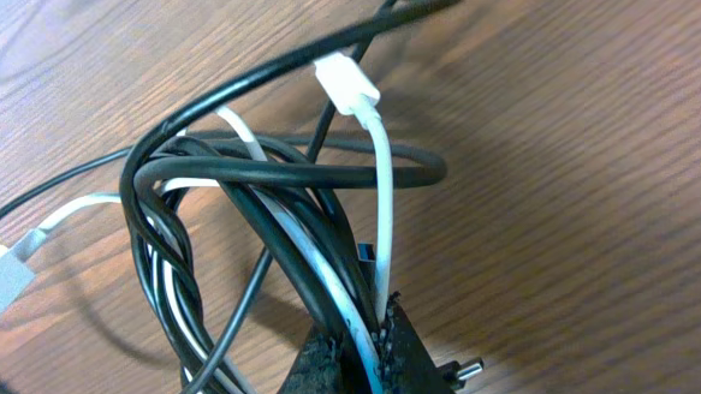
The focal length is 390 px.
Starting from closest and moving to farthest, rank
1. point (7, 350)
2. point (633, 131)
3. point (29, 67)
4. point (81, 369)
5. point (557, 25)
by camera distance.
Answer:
point (633, 131)
point (557, 25)
point (81, 369)
point (7, 350)
point (29, 67)

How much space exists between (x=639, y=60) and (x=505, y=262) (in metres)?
0.10

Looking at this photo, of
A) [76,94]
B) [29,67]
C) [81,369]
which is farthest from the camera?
[29,67]

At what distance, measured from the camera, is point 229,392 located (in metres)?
0.13

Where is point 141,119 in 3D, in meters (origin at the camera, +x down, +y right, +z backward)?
(-0.051, -0.138, -0.257)

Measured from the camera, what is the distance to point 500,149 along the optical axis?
0.17 metres

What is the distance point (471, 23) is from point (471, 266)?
118 millimetres

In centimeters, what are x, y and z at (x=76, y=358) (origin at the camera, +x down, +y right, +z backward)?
(9.3, -15.8, -22.2)

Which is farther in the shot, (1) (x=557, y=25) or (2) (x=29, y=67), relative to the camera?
(2) (x=29, y=67)

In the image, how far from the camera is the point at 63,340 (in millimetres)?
229

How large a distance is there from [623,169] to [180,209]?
0.712ft

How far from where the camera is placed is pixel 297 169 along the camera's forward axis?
0.286ft

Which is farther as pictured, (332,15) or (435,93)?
(332,15)

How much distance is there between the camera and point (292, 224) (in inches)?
3.45

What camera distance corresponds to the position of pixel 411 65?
0.20m

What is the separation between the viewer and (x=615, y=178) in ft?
0.50

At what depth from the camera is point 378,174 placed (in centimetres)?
9.0

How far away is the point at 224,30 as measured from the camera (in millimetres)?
252

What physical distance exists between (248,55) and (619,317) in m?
0.23

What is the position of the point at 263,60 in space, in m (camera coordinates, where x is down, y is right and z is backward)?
(-0.081, -0.052, -0.232)

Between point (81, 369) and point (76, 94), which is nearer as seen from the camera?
point (81, 369)

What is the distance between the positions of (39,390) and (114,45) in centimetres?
23.6

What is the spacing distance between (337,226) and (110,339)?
196 millimetres
